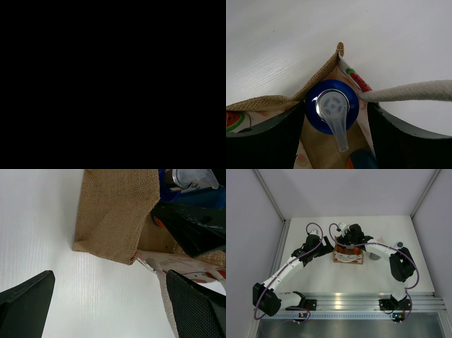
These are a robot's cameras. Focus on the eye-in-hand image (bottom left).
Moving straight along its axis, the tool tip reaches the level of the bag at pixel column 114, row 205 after 125mm.
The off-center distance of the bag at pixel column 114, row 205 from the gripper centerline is 8mm to the right.
